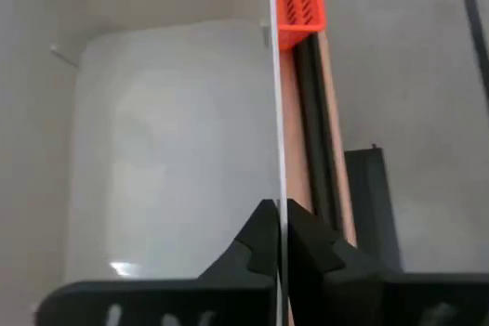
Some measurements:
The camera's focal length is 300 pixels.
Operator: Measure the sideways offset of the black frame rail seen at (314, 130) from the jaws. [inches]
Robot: right by 1.7
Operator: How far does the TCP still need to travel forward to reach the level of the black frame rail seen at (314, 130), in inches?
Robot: 5.8
